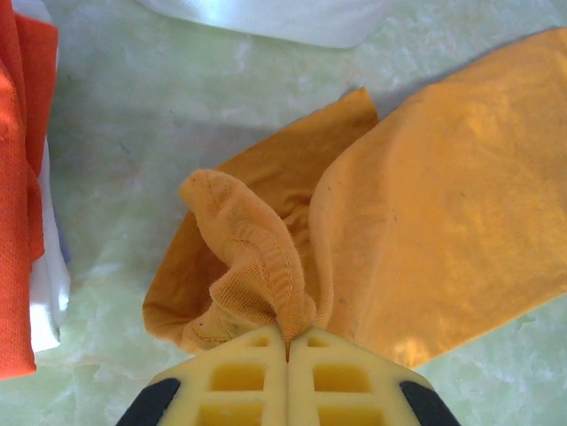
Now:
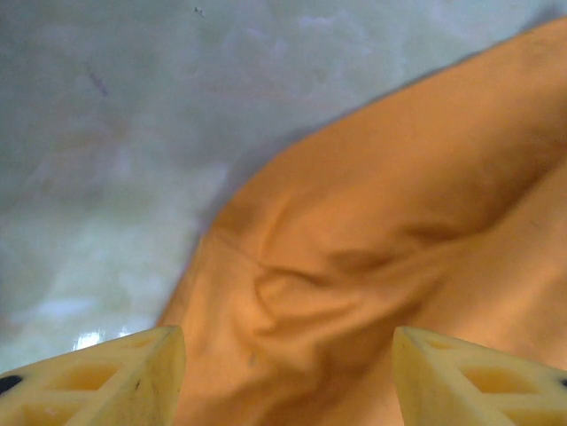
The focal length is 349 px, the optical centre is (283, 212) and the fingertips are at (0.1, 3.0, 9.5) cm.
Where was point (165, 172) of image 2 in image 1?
[158, 188]
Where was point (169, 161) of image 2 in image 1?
[160, 182]
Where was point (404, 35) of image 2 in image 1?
[276, 112]
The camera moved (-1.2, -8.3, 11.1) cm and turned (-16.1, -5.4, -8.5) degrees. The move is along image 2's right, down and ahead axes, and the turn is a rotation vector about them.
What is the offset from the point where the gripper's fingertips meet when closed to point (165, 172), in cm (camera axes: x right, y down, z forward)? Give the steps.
Match in image 1: (158, 188)
Lens distortion: small
With the camera's turn undone = (158, 188) rotated by (16.1, 5.4, 8.5) degrees = (199, 70)
Disparity in y = 70 − 172 = -102 px
Pixels from centre = 70 − 212 = -142 px
Depth = (focal length × move down − pixels from centre × move ahead) ÷ disparity = (349 × (-8.3) − (-142) × 11.1) ÷ (-102) = (-2896.7 − (-1576.2)) ÷ (-102) = -1320.5 ÷ (-102) = 12.9 cm
Right of the camera = (x − centre x) × depth ÷ focal length = (165 − 283) × 12.9 ÷ 349 = -4.4 cm
Down from the camera = (y − centre y) × depth ÷ focal length = (172 − 212) × 12.9 ÷ 349 = -1.5 cm
Offset = (right, down, depth) − fingertips = (-4.4, -1.5, 12.9) − (0.1, 3.0, 9.5) = (-4.5, -4.5, 3.4) cm
Would closing now pinch that exact spot? no
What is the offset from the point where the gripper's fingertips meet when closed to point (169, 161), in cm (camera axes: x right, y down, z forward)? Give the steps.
Match in image 1: (160, 182)
Lens distortion: small
With the camera's turn undone = (160, 182) rotated by (16.1, 5.4, 8.5) degrees = (202, 64)
Disparity in y = 64 − 161 = -97 px
Pixels from centre = 64 − 212 = -148 px
Depth = (focal length × move down − pixels from centre × move ahead) ÷ disparity = (349 × (-8.3) − (-148) × 11.1) ÷ (-97) = (-2896.7 − (-1642.8)) ÷ (-97) = -1253.9 ÷ (-97) = 12.9 cm
Right of the camera = (x − centre x) × depth ÷ focal length = (169 − 283) × 12.9 ÷ 349 = -4.2 cm
Down from the camera = (y − centre y) × depth ÷ focal length = (161 − 212) × 12.9 ÷ 349 = -1.9 cm
Offset = (right, down, depth) − fingertips = (-4.2, -1.9, 12.9) − (0.1, 3.0, 9.5) = (-4.3, -4.9, 3.4) cm
Would closing now pinch that exact spot? no
